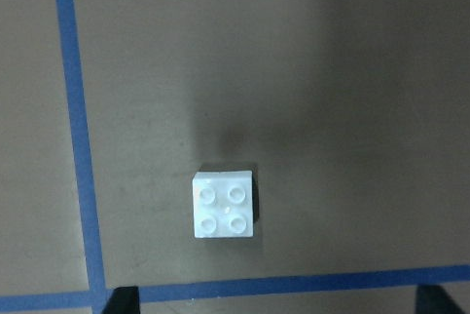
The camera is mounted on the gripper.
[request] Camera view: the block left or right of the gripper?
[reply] left
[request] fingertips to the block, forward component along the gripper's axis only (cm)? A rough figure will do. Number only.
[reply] 8
